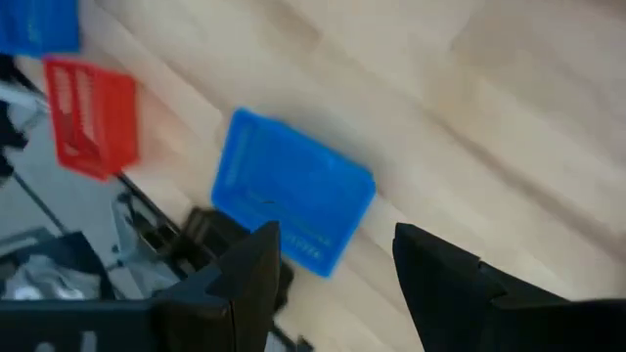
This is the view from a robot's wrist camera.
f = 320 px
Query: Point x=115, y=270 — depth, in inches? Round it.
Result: 70 inches.
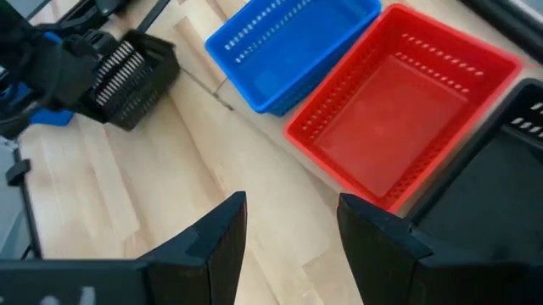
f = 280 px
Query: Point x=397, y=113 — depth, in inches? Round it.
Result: 11 inches.
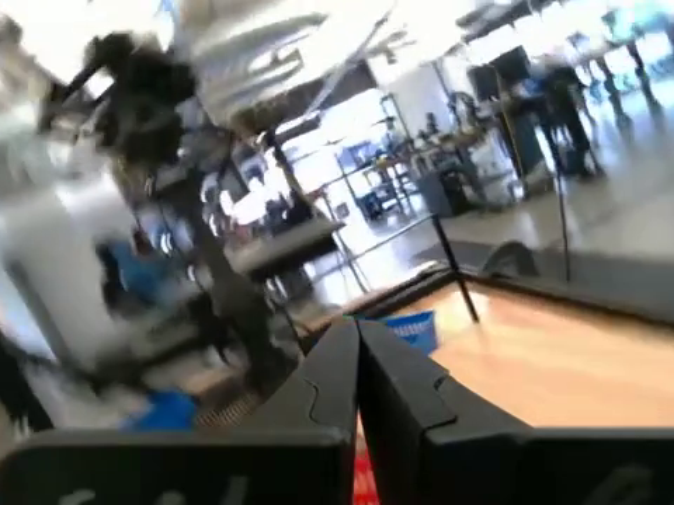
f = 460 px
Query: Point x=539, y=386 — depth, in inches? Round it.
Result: 16 inches.
